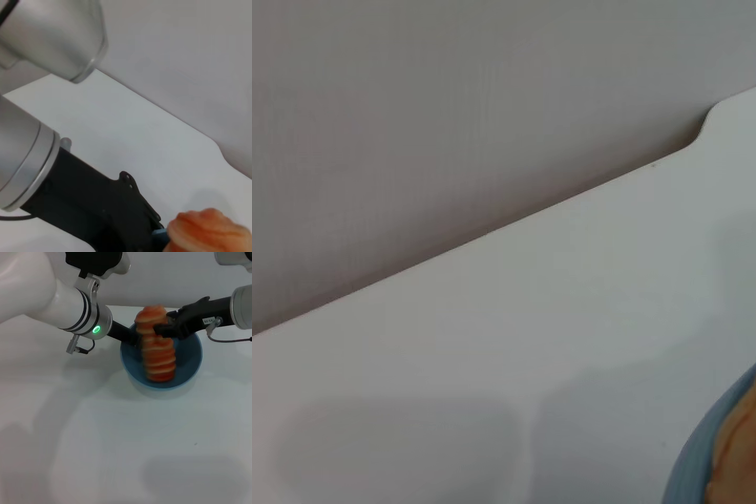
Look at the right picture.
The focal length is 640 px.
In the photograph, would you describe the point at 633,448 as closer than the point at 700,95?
Yes

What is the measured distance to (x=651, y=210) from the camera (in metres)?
0.39

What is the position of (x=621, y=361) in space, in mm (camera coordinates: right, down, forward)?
(59, 55, 322)

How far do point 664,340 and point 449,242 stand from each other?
5.42 inches

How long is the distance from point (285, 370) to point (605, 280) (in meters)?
0.17

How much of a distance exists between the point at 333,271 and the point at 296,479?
0.11 meters

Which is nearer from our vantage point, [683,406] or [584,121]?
[683,406]

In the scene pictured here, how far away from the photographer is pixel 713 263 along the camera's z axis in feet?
1.20

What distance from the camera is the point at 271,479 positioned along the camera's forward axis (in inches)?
10.68

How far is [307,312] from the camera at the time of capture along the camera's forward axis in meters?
0.36

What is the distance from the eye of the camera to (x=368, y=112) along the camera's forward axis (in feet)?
0.92

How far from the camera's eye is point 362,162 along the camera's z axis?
11.81 inches

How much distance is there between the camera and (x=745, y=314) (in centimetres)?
34.7

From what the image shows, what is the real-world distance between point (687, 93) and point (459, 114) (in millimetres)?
177

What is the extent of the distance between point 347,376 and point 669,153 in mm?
280

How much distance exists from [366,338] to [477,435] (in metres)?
0.07

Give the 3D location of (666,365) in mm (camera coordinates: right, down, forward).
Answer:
(81, 57, 324)

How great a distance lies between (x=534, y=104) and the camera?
0.34 metres

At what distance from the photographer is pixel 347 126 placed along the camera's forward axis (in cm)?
28.0

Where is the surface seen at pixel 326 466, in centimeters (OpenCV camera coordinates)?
(-7.6, 9.3, 27.7)

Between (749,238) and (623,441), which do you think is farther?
(749,238)
